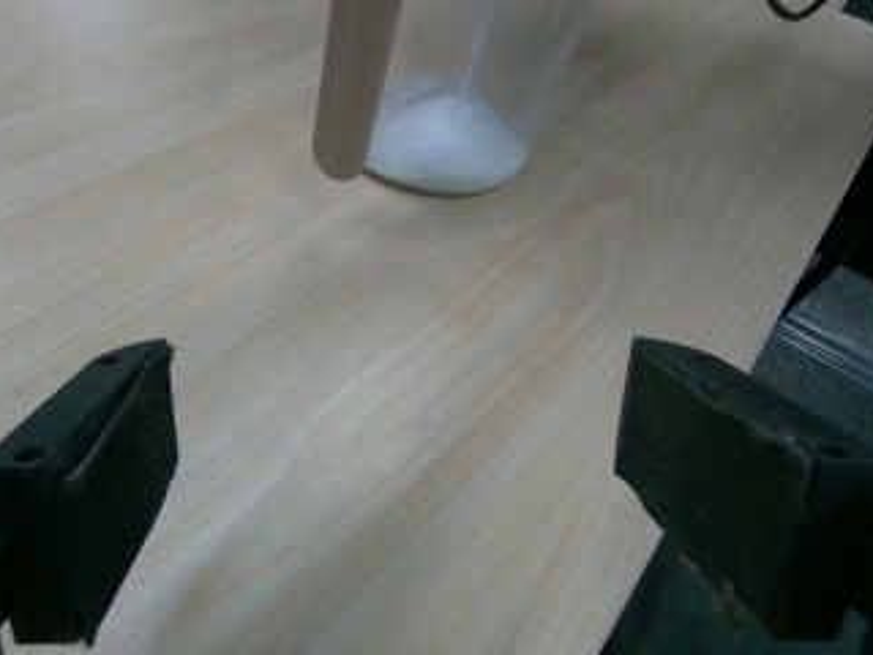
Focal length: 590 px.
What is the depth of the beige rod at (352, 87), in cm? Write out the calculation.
Actual size ≈ 1.6 cm
Edge pixels: (321, 81), (379, 92)
Size in the image = √((379 - 321)² + (92 - 81)²) = 59 px
Depth = focal length · actual size / size in the image = 590 · 1.6 / 59 = 16.0 cm
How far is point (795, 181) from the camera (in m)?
0.253
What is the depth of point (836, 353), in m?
1.150
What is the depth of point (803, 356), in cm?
115.9
